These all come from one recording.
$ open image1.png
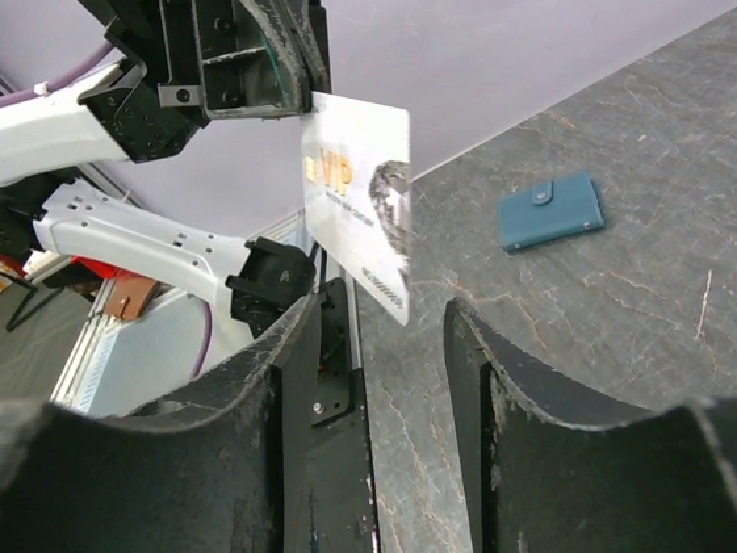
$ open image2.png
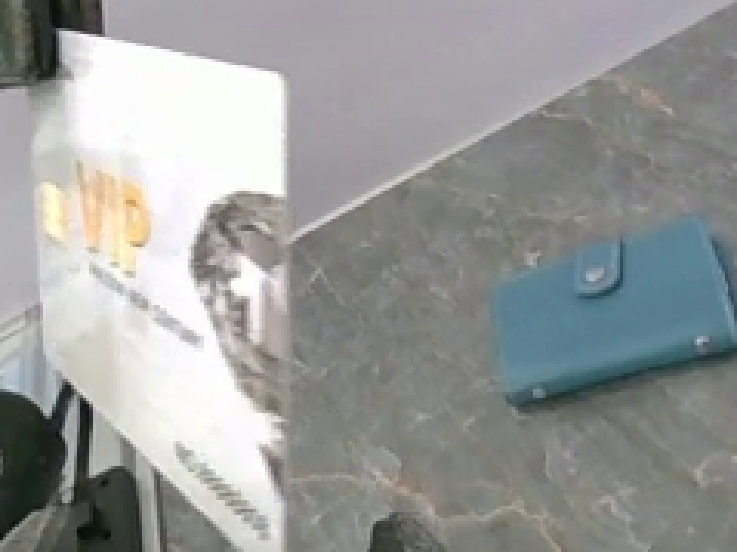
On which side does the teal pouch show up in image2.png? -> right
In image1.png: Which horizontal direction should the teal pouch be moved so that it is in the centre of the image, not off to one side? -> left
